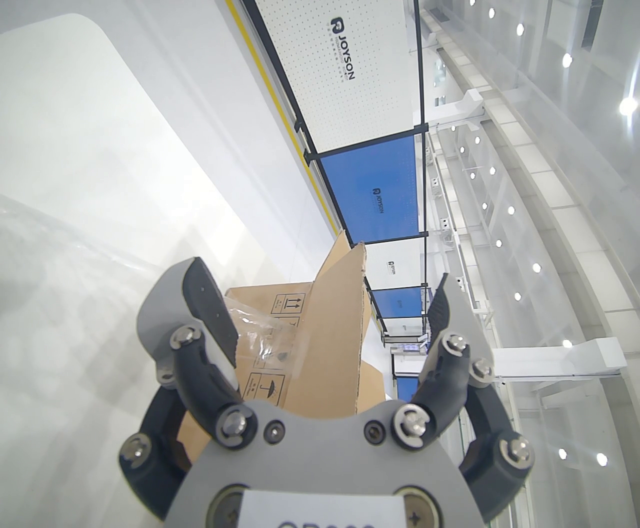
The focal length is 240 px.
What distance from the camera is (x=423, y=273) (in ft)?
12.907

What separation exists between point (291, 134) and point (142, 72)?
1405 millimetres

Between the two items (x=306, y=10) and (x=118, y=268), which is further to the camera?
(x=306, y=10)

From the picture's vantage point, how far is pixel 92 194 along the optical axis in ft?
0.772

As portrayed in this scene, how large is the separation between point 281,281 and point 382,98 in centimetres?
200.5

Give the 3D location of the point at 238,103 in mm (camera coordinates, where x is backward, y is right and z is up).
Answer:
(-1440, -551, 998)

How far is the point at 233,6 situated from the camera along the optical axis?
1.424 meters

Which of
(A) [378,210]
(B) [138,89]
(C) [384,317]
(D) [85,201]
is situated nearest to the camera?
(D) [85,201]

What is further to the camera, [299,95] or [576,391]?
[576,391]

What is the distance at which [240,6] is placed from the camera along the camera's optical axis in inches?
58.57

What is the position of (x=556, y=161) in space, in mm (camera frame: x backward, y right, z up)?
(-6781, 7004, 3129)

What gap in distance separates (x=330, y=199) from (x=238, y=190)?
1.715 metres

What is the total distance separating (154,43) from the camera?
2.996 feet

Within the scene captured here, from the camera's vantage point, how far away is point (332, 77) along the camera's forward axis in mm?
1825

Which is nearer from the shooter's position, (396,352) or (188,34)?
(188,34)

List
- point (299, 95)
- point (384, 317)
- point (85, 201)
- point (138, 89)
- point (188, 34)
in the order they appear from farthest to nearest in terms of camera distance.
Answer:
point (384, 317), point (299, 95), point (188, 34), point (138, 89), point (85, 201)

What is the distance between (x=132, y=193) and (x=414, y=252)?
3585 millimetres

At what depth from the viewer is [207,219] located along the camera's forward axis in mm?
384

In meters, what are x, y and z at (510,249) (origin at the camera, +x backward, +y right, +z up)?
(-7.915, 6.241, 0.498)

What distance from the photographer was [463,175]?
933.9 centimetres

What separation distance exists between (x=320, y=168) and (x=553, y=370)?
7.392m

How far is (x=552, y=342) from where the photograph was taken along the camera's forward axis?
21.034ft

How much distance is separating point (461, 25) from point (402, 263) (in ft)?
37.350
